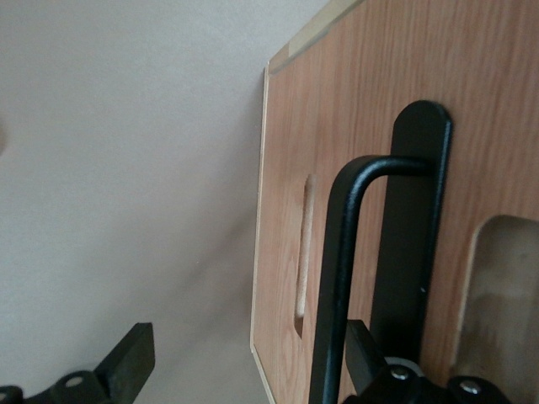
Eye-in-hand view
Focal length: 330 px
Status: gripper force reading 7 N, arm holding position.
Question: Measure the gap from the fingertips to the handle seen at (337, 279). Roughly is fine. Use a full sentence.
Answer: The gap from the gripper tips to the handle seen at (337, 279) is around 6 centimetres.

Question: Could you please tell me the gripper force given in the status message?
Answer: 7 N

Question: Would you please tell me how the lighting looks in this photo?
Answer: Rather dim, with soft shadows.

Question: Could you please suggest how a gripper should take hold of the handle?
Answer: Close around its upright bar.

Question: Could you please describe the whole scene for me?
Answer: A wood-grain panel with rounded cutouts stands at an angle on the right, and a black handle with a long backing plate is mounted on it. Black gripper parts show along the bottom edge, and a plain, pale grey surface fills the left side.

